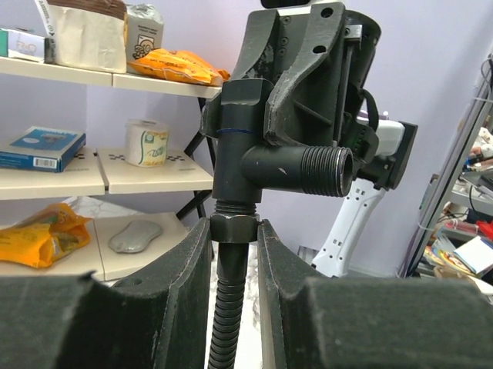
(1) Verify: width of the short black fitting at [316, 169] > 4 cm? Answer yes or no.
Solution: no
(2) wondering how long the short black fitting at [316, 169] is
Solution: approx. 4.7 cm
(3) The short black fitting at [316, 169] — depth?
Solution: approx. 11.5 cm
